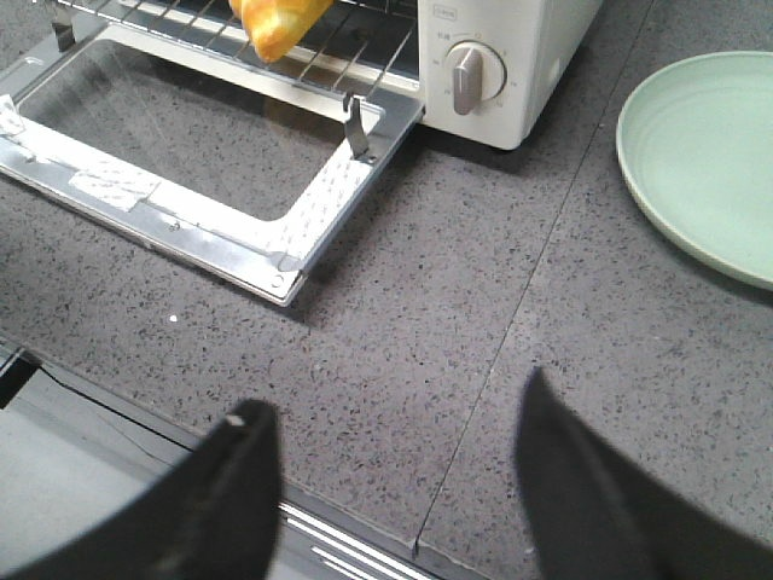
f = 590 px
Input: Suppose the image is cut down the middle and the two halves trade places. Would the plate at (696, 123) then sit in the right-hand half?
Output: No.
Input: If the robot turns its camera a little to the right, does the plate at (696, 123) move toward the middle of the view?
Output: Yes.
